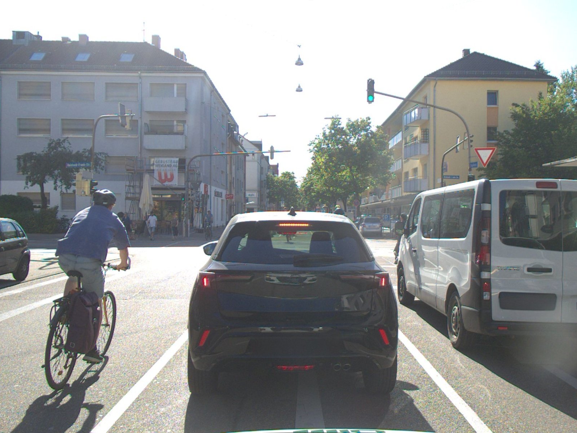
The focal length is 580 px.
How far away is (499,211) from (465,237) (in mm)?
655

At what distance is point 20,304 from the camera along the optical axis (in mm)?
10284

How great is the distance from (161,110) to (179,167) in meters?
7.58

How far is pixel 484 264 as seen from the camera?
618 centimetres

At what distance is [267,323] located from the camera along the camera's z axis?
4.52m

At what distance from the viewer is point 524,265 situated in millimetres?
6151

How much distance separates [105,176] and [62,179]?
3.48 meters

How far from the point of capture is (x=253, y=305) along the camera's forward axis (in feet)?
14.9

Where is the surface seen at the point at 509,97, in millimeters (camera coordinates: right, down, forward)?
(17962, -9158, 46651)

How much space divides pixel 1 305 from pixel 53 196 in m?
39.4

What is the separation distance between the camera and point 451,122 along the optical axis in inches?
1839

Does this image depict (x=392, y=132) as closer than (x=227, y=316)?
No

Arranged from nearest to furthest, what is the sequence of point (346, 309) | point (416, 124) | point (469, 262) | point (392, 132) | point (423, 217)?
point (346, 309), point (469, 262), point (423, 217), point (416, 124), point (392, 132)

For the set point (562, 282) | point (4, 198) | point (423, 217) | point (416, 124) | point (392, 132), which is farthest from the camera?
point (392, 132)

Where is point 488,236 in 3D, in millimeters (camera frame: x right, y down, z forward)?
(2153, 211, 6191)

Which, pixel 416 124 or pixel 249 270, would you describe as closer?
pixel 249 270

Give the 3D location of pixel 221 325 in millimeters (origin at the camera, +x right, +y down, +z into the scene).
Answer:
(-515, 797, 4490)

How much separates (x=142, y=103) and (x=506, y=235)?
4408 centimetres

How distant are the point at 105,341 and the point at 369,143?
48006 millimetres

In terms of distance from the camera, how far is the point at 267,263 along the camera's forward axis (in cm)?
459

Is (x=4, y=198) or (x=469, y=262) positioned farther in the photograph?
(x=4, y=198)

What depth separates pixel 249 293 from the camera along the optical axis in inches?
175

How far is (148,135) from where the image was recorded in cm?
4567
